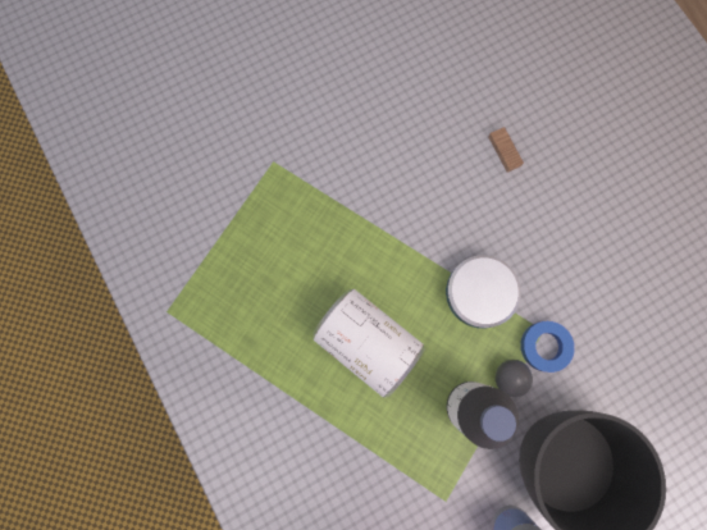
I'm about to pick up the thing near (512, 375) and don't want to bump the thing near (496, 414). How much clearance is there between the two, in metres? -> 0.007 metres.
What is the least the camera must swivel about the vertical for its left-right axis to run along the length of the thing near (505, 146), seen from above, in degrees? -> 66°.
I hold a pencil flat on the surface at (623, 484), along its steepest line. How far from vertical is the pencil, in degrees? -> 8°.
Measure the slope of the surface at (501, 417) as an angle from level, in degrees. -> 0°.
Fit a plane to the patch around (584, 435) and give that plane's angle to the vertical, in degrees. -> 90°.
